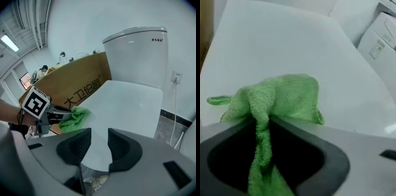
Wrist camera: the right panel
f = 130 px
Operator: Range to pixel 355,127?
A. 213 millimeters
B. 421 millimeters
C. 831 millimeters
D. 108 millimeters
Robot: A. 213 millimeters
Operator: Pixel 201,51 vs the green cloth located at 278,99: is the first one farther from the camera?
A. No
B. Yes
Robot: B. Yes
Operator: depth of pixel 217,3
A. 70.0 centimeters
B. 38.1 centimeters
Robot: B. 38.1 centimeters
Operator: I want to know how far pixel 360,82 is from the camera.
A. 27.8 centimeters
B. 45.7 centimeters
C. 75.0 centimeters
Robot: A. 27.8 centimeters
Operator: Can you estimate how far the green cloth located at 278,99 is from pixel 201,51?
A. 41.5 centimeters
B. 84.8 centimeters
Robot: A. 41.5 centimeters
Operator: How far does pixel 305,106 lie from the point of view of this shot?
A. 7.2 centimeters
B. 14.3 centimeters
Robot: B. 14.3 centimeters
